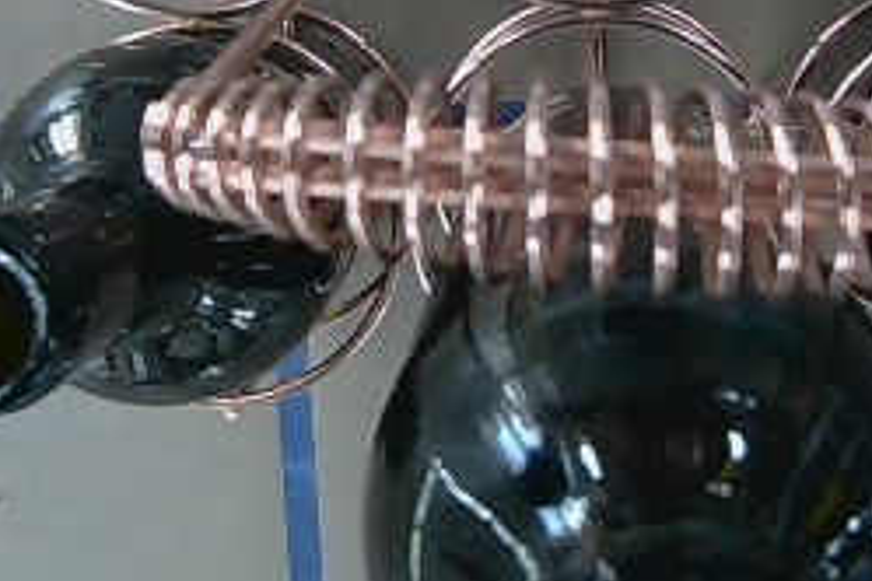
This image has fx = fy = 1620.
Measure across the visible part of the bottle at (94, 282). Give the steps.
True span ~ 6.4 cm
Opposite edges: (11, 111), (152, 401)
Apparent span = sqrt((152 - 11)**2 + (401 - 111)**2) = 322 px
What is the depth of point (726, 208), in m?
0.148
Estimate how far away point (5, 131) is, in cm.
32.1
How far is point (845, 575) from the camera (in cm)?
17.2
